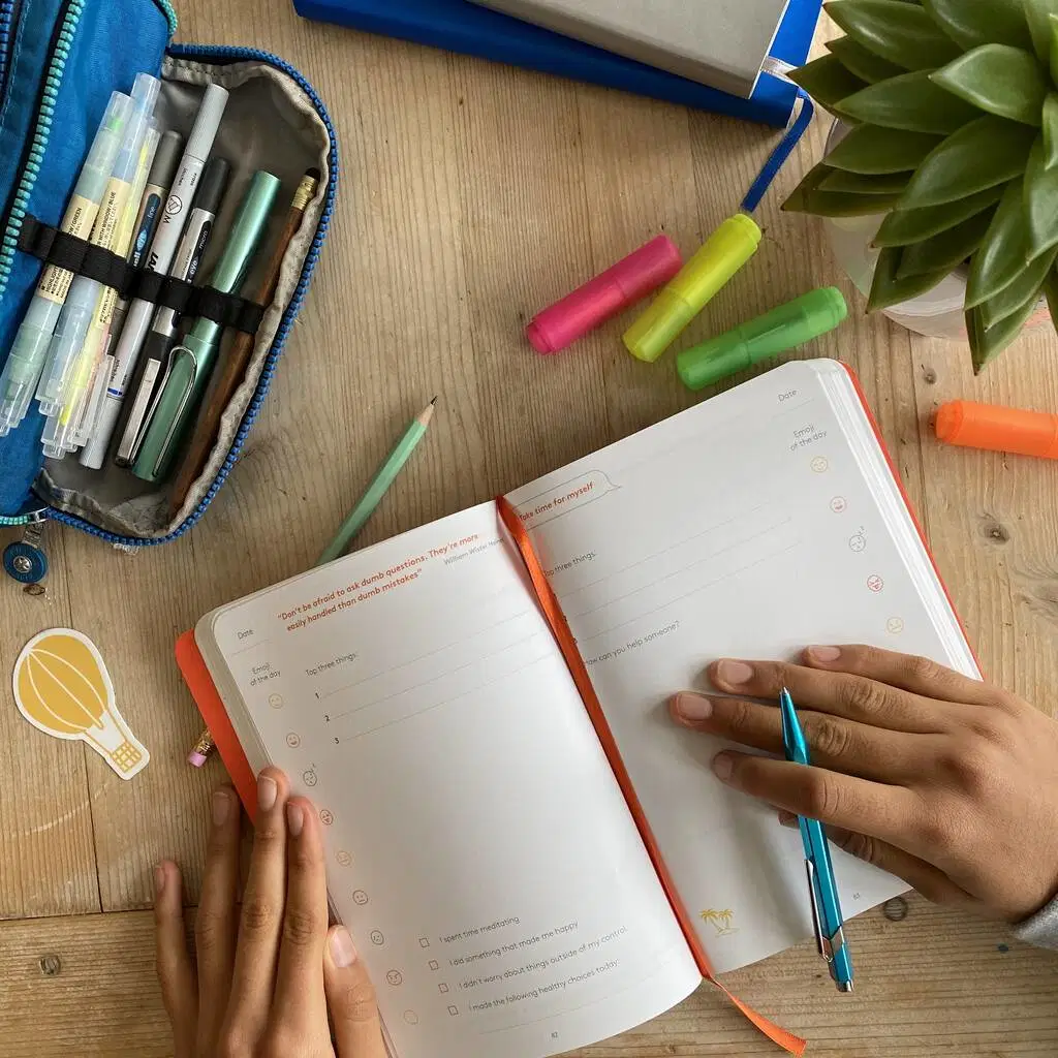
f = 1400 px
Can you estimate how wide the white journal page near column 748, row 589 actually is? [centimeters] Approx. 16 cm
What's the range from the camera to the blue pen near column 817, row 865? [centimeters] Approx. 56 cm
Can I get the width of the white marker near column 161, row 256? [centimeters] Approx. 1 cm
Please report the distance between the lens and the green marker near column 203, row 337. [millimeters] Approx. 570 mm
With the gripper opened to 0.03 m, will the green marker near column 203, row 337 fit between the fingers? Yes
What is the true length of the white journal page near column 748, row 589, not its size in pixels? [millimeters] Approx. 237 mm
